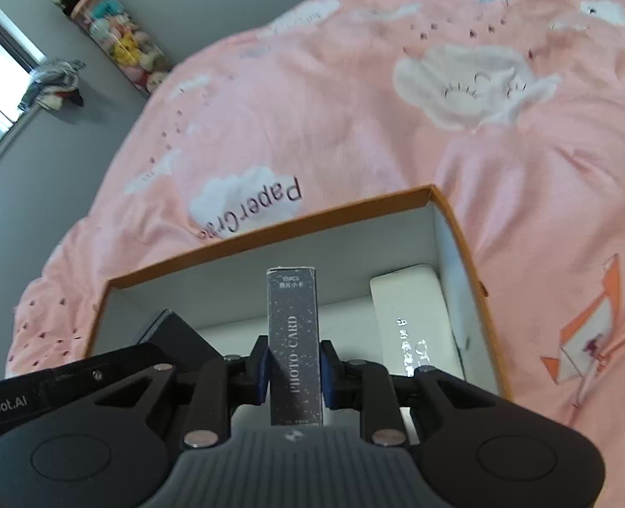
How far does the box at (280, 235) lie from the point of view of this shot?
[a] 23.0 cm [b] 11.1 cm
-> a
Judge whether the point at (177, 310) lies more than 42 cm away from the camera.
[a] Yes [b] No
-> b
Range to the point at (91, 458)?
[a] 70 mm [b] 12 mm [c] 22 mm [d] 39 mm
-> d
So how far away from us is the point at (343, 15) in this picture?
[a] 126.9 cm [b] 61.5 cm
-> b
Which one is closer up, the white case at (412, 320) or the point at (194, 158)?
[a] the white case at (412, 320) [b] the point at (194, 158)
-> a
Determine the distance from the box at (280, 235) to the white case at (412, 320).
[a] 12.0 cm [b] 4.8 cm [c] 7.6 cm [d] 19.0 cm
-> a
